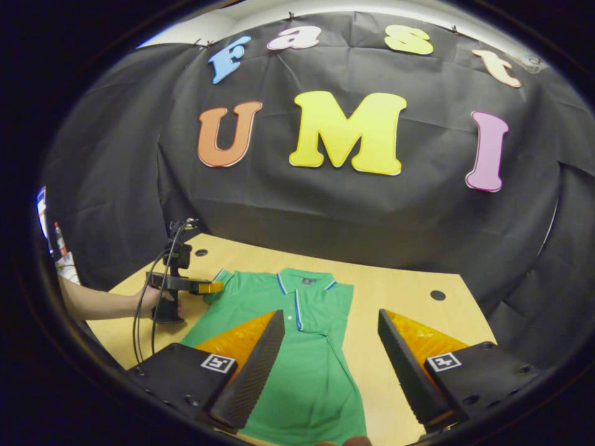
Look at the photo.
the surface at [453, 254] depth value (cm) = 52
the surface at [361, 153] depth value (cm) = 54
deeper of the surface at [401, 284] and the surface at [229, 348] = surface at [401, 284]
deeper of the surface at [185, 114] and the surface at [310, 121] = surface at [185, 114]
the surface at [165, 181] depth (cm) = 78
